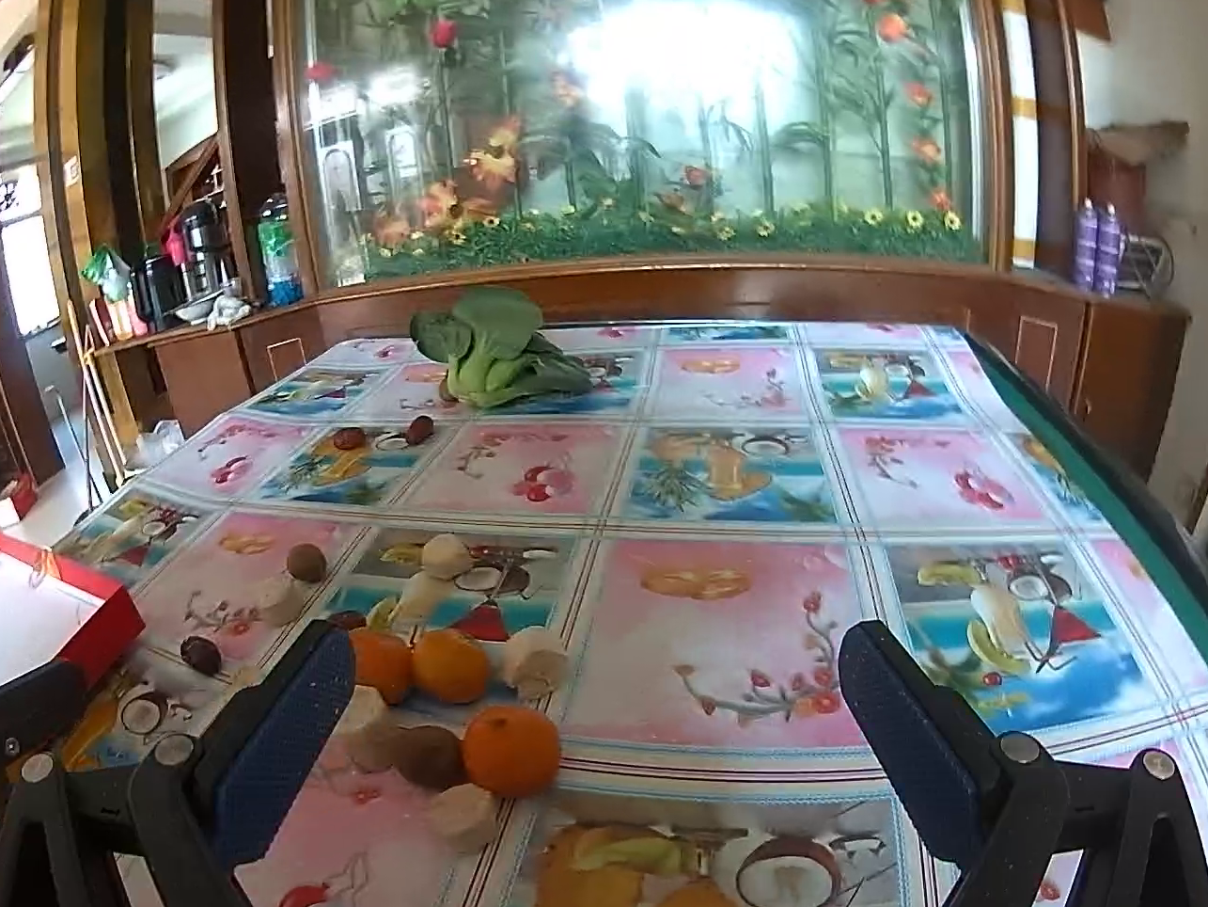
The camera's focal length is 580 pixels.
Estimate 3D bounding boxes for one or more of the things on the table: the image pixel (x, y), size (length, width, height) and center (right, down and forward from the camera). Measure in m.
orange fruit: [508, 751], [0.031, 0.021, 0.032], [-0.030, 0.103, 0.174] m
orange fruit: [448, 665], [0.030, 0.020, 0.027], [-0.059, 0.088, 0.213] m

